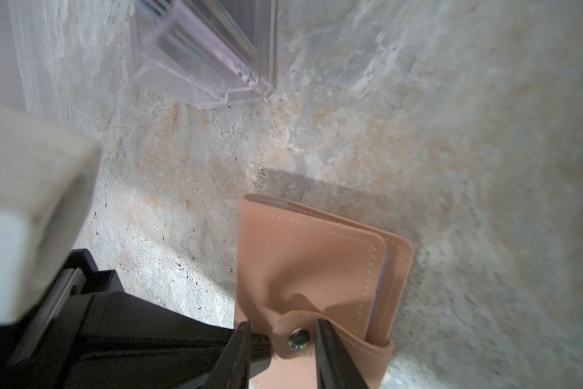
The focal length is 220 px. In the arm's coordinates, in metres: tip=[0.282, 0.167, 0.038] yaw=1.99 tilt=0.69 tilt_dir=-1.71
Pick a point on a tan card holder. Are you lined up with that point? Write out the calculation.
Tan card holder: pixel (321, 265)
Spot straight below the gripper: (282, 333)
Error right in the image ≈ 0.014 m
Error up in the image ≈ 0.030 m
Image right, in the arm's axes = (cos(yaw), sin(yaw)) = (cos(1.99), sin(1.99)) = (-0.407, 0.913)
Image up, in the arm's axes = (-sin(yaw), cos(yaw)) = (-0.913, -0.407)
Move = error right × image right + error up × image up = 0.014 × (-0.407, 0.913) + 0.030 × (-0.913, -0.407) = (-0.033, 0.001) m
Target = tip + move = (0.282, 0.167) + (-0.033, 0.001) = (0.249, 0.168) m
Distance to move = √((-0.033)² + 0.001²) = 0.033 m
Lined up (within 0.02 m)? 0.033 ≥ 0.02, so no
